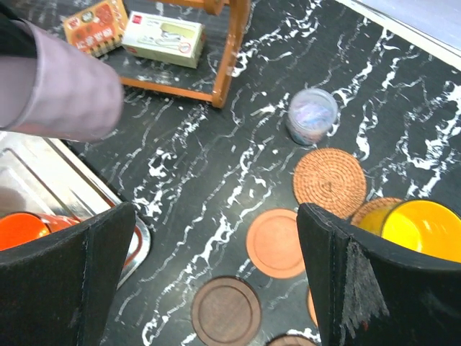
Prompt: How close are the fingertips to the woven coaster located at (328, 179), distance-wise (meters)? Leave out the unit.
Response: 0.271

Prompt: find the forward offset of the yellow mug from the fingertips along the tool axis
(Unit: meters) Leave out the unit.
Response: 0.080

Prompt: remaining TCP advance to the small box located at (155, 37) (meters)? Leave out the unit.
Response: 0.329

Prompt: In which lateral direction, left or right, does the small box located at (155, 37) sit relative to the gripper?
Response: left

Prompt: Estimate the left/right move needed to align the gripper with the yellow mug. (Unit: meters) Leave out the unit. Use signs: + is left.
Response: -0.239

